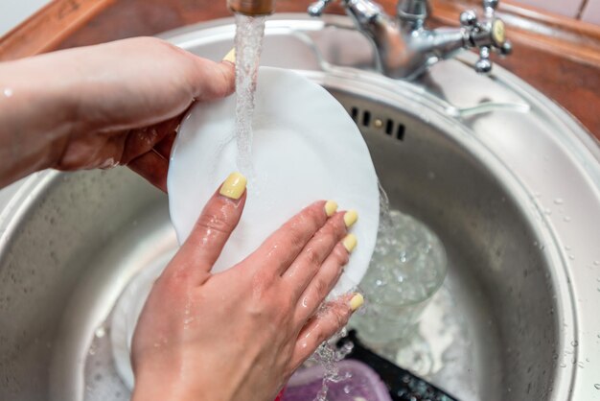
true distance the white plate at (x=281, y=167) to the clear glass jar at (x=399, y=279) = 15.4 cm
true distance the point at (x=347, y=247) to the point at (x=317, y=254) = 3.3 cm
true distance the point at (x=373, y=102) to the point at (x=502, y=89) = 10.1 cm
the white plate at (x=281, y=167) distance from viewpoint = 58.9 cm
lens-to-point at (x=317, y=254) distance = 54.5 cm
the clear glass jar at (x=399, y=279) range from camera = 67.9 cm
the point at (x=347, y=247) distance from lens = 57.1 cm
